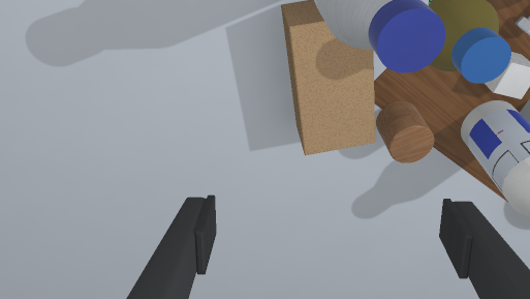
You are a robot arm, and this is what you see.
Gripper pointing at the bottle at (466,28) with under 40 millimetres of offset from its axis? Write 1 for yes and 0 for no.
0
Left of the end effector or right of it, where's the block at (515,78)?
Right
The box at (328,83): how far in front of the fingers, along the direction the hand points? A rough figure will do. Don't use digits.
Two hundred twenty-five millimetres
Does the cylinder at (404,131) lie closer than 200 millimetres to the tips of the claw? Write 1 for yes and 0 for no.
0
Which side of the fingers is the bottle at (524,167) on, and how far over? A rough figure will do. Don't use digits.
One hundred sixty-six millimetres to the right
